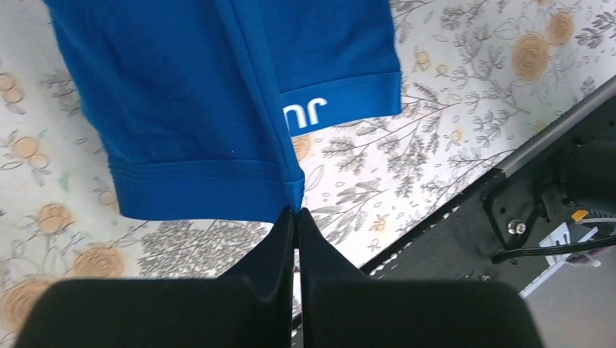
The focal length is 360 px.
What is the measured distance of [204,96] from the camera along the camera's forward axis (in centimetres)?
17.6

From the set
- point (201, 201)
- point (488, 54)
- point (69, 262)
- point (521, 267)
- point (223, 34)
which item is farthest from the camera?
point (521, 267)

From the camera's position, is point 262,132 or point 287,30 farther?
point 287,30

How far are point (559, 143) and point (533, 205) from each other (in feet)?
0.198

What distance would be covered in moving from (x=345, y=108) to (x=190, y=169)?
0.116 metres

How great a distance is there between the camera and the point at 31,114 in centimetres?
19.5

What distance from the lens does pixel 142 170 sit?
0.631ft

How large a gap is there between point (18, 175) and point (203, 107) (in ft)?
0.394

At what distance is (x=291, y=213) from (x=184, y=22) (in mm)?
107

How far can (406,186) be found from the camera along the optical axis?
0.281m

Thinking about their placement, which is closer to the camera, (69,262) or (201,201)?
(201,201)

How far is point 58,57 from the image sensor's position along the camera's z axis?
0.195 m

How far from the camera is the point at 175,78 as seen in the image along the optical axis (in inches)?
6.90

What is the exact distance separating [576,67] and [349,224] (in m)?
0.254

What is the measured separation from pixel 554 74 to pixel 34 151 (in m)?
0.398

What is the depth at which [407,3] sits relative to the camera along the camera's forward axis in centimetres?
25.6

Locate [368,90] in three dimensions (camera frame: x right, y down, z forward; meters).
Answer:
(0.043, -0.060, 0.251)

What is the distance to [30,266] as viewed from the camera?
0.682 ft

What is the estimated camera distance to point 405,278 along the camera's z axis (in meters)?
0.293

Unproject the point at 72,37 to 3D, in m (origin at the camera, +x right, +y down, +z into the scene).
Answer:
(-0.123, -0.071, 0.179)

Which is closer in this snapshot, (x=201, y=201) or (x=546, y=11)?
(x=201, y=201)

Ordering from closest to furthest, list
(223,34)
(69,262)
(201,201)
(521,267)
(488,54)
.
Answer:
1. (223,34)
2. (201,201)
3. (69,262)
4. (488,54)
5. (521,267)

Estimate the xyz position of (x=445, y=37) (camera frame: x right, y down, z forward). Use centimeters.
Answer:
(10.5, -10.5, 27.0)
